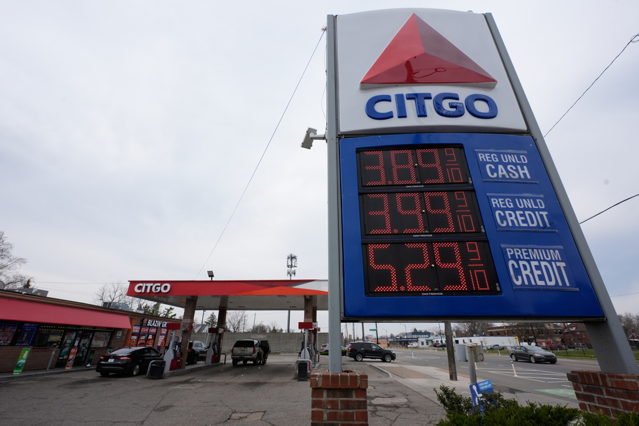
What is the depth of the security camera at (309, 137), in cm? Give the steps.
Edge pixels: (313, 128), (305, 148)
Real size ≈ 25.0 cm
Size in the image = √((313 - 305)² + (148 - 128)²) = 22 px
Focal length ≈ 280 px
Distance from the camera = focal length · real size / size in the image = 280 · 25.0 / 22 = 318.2 cm
